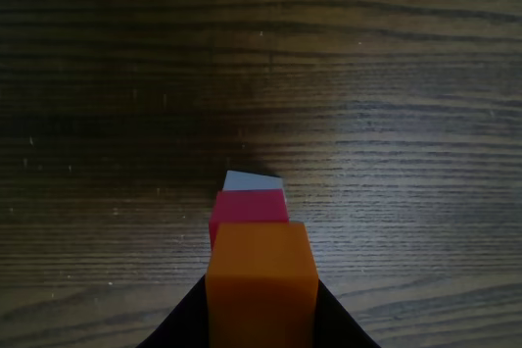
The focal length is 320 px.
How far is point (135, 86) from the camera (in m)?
0.136
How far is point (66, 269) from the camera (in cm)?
16.3
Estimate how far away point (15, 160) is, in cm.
14.5
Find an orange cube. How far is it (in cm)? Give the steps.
Location: (261, 273)
Endpoints: (206, 287), (317, 287)
Size in the image = 317 - 206 = 111 px
Physical size: about 2.8 cm
Depth = focal length * physical size / size in the image = 320 * 2.8 / 111 = 8.1 cm
